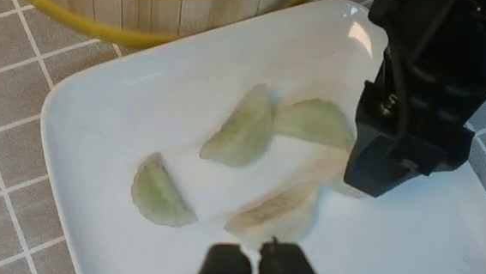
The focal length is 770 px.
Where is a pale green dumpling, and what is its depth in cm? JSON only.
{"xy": [158, 201], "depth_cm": 43.5}
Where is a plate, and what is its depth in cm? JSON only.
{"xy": [413, 254], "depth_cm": 45.3}
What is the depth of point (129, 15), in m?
0.47
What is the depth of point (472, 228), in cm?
45.8
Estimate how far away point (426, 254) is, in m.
0.45
